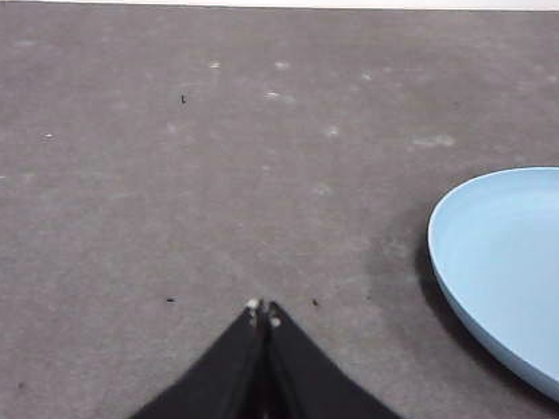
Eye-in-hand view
**Which of these is closer to the viewer: the spot at (65, 375) or the spot at (484, 33)?**
The spot at (65, 375).

**what is distance of the spot at (217, 166) to the camera**
0.417m.

**Check which of the spot at (443, 66) and the spot at (195, 353) is farther from the camera.**
The spot at (443, 66).

**What depth does the camera see the spot at (222, 49) at?**
0.609m.

**Please report the distance between the lens and the spot at (403, 287).**
0.323m.

**What distance is there between the spot at (195, 353) and the spot at (403, 287)?**
0.115m.

